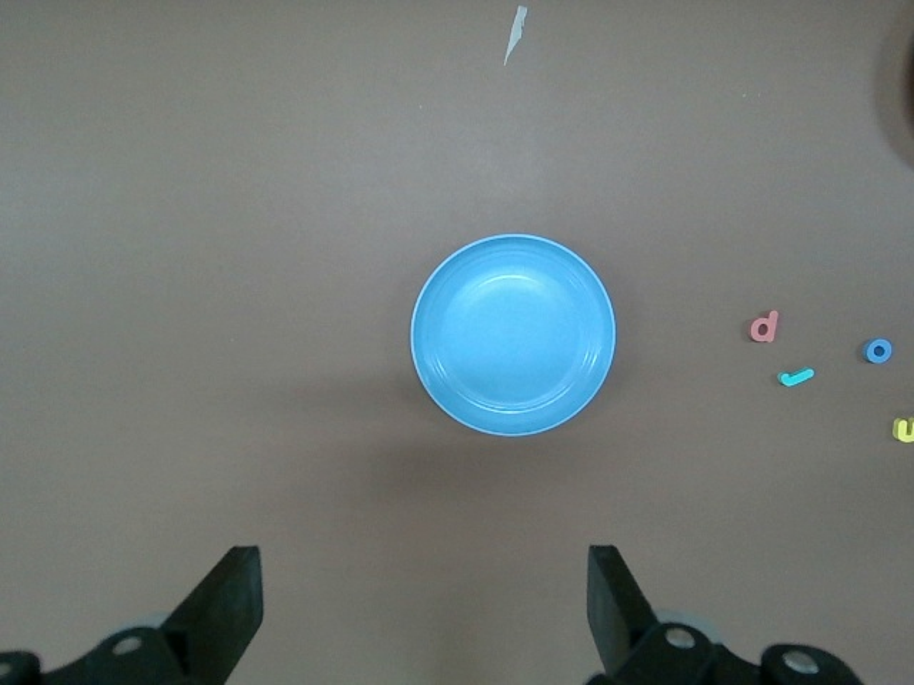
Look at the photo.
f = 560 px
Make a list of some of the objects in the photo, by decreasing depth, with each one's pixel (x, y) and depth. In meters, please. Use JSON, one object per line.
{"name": "turquoise check mark", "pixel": [787, 380], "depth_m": 0.561}
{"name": "blue letter o", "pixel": [879, 350], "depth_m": 0.557}
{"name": "pink letter d", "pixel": [763, 328], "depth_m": 0.555}
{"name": "blue plate", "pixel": [513, 334], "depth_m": 0.553}

